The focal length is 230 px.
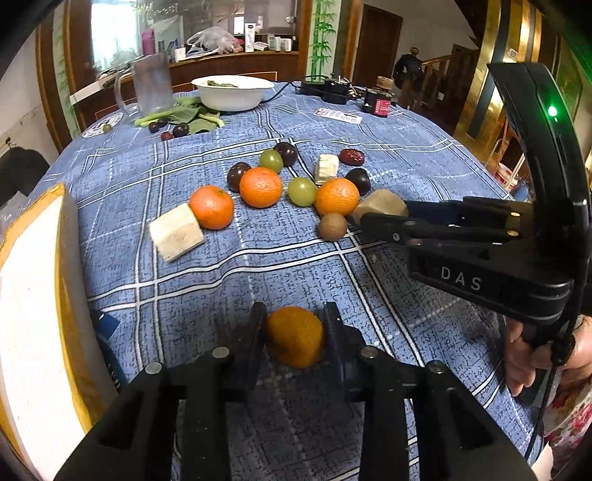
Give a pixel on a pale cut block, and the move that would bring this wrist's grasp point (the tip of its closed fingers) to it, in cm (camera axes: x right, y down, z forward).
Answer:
(177,232), offset (-7.8, -4.6, 0.6)

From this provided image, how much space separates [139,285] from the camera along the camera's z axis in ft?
0.443

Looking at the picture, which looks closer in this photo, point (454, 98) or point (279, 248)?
point (279, 248)

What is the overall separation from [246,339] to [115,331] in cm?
10.6

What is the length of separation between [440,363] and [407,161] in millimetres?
286

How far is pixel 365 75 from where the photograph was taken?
10.726 ft

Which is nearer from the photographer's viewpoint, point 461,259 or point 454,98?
point 461,259

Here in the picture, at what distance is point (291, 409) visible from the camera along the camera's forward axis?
0.097 metres

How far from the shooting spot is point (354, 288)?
14.7cm

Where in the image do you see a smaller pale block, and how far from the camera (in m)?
[326,169], 0.200 m

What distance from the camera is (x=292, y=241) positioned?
0.170 metres

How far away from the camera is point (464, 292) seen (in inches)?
2.86

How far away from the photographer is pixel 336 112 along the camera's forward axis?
14.77 inches

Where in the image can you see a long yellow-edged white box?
(33, 315)

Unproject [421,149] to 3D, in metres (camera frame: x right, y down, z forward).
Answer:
(0.212, -0.167, 0.312)

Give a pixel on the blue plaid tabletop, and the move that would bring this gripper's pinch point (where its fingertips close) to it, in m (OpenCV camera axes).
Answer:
(259, 266), offset (-0.023, -0.023, 0.021)

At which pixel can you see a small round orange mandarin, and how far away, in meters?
(295, 336), 0.098 meters

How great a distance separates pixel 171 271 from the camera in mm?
144

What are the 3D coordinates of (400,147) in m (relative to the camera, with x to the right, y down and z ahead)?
(0.161, -0.155, 0.297)

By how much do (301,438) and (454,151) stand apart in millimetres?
446

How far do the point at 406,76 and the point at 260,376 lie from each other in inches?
143.57

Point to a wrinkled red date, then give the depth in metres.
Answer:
[352,156], 0.237 metres

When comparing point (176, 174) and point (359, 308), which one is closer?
point (359, 308)
